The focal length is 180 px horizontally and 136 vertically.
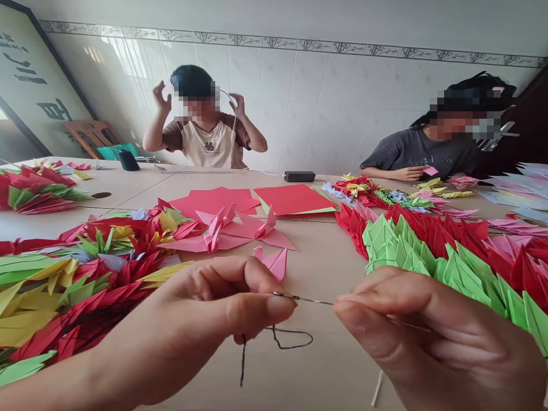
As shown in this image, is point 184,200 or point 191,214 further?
point 184,200

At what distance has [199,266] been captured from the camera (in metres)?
0.117

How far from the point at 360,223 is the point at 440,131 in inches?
32.58

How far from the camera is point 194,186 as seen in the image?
2.274 ft

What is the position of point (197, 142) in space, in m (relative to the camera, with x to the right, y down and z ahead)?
(-0.431, -0.471, 1.015)

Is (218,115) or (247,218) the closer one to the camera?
(247,218)

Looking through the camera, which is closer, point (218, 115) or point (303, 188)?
point (303, 188)

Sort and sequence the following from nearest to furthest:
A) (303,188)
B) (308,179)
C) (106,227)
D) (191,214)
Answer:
(106,227) → (191,214) → (303,188) → (308,179)

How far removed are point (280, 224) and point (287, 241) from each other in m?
0.076

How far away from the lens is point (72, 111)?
4.597 ft

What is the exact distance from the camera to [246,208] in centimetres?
56.7

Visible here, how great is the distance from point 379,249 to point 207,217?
1.338 ft

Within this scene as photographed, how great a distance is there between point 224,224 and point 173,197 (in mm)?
299

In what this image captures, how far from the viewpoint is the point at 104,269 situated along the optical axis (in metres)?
0.298

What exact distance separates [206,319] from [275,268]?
235 mm

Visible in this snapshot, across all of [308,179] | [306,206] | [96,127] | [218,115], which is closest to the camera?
[306,206]

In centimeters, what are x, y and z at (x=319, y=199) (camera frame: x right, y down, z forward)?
(15.8, -2.7, 62.4)

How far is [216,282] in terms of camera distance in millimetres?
115

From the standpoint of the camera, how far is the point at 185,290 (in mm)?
105

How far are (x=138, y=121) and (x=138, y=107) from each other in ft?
0.581

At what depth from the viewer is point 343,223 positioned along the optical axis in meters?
0.480

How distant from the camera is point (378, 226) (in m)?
0.415

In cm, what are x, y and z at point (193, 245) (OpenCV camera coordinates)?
(-16.4, 10.7, 36.3)
